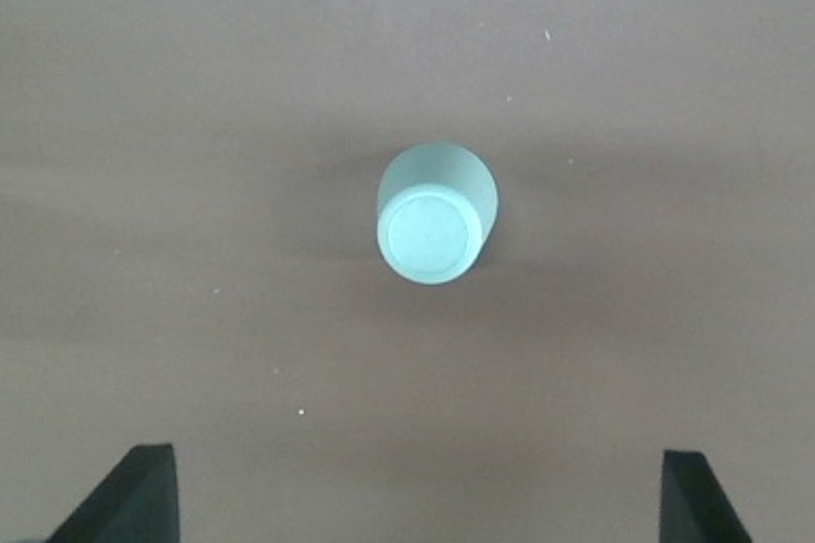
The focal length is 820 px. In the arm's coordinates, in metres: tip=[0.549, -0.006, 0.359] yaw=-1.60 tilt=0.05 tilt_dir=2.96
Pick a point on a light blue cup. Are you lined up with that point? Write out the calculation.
Light blue cup: pixel (438, 194)
Spot straight below the gripper: (461, 193)
Gap right in the image: about -0.013 m
Gap up in the image: about 0.001 m
Image right, in the arm's axes = (cos(yaw), sin(yaw)) = (cos(-1.60), sin(-1.60)) = (-0.029, -1.000)
Image up, in the arm's axes = (-sin(yaw), cos(yaw)) = (1.000, -0.029)
Move = gap right * image right + gap up * image up = -0.013 * (-0.029, -1.000) + 0.001 * (1.000, -0.029) = (0.001, 0.013) m
New position = tip + move = (0.549, -0.006) + (0.001, 0.013) = (0.550, 0.007) m
Distance to move = sqrt(0.001^2 + 0.013^2) = 0.013 m
Lined up (within 0.02 m)? 0.013 < 0.02, so yes
